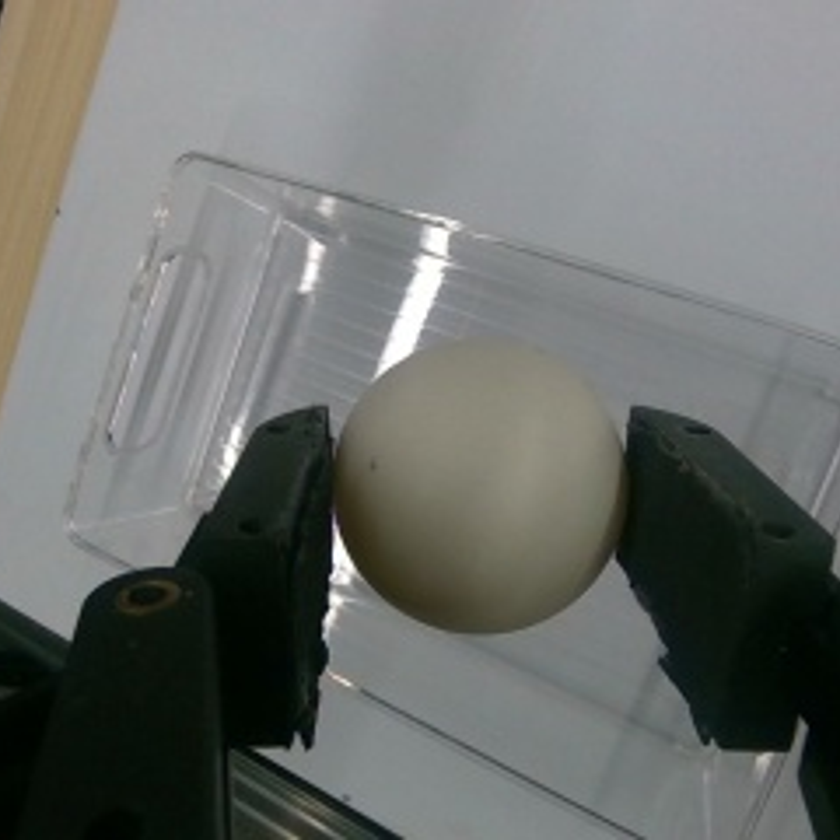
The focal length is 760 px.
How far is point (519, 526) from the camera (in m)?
0.091
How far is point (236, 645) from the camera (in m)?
0.074
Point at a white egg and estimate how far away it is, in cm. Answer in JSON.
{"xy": [481, 453], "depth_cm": 9.3}
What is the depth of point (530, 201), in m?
0.307
